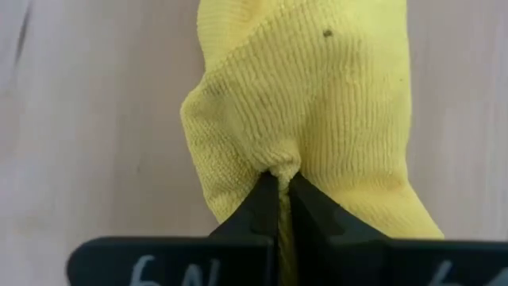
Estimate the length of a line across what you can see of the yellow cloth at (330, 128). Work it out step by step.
Actual span ≈ 9.5 cm
Edges: (191, 151), (409, 116)
Apparent span = √((409 - 191)² + (151 - 116)²) = 221 px
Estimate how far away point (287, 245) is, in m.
0.09
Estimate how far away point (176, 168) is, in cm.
12.1
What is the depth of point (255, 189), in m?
0.09
